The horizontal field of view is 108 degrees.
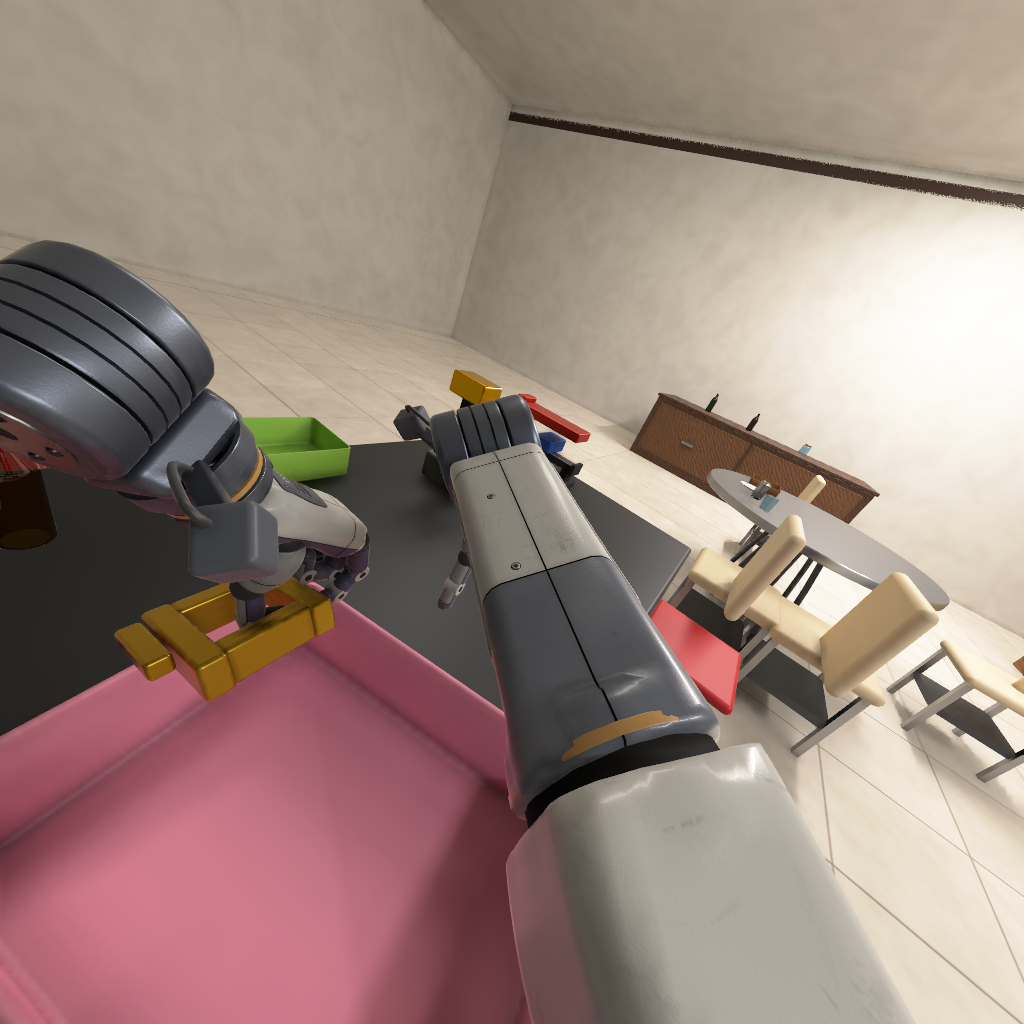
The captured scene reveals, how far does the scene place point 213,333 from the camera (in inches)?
139.19

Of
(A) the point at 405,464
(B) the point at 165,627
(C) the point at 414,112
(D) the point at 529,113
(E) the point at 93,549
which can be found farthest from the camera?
(D) the point at 529,113

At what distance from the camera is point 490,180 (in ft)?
24.25

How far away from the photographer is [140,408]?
151 millimetres

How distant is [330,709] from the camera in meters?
0.48

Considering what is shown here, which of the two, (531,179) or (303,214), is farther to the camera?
(531,179)

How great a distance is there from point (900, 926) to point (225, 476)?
7.380 feet

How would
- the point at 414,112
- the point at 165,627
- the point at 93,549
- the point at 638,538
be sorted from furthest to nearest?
the point at 414,112 → the point at 638,538 → the point at 93,549 → the point at 165,627

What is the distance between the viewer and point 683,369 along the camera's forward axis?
6215mm

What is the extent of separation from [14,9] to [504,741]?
6818 mm

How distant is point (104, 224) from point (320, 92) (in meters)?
3.15

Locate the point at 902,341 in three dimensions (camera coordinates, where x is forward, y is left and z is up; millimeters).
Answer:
(4756, -4968, 2169)

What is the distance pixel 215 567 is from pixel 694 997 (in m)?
0.16

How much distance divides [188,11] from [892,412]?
924.2 cm

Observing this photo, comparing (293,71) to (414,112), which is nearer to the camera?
(293,71)

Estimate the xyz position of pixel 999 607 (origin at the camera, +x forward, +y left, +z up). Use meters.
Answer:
(4.762, -6.210, -1.217)

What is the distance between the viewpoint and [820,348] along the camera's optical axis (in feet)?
17.08

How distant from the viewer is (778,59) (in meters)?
3.81

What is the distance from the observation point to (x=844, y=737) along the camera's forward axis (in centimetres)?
192.3

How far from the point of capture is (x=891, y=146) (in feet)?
14.05

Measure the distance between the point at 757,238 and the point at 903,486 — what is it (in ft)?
13.08

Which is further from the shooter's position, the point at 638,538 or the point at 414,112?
the point at 414,112

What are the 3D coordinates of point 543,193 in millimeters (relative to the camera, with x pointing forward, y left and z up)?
(6908, -582, 5885)
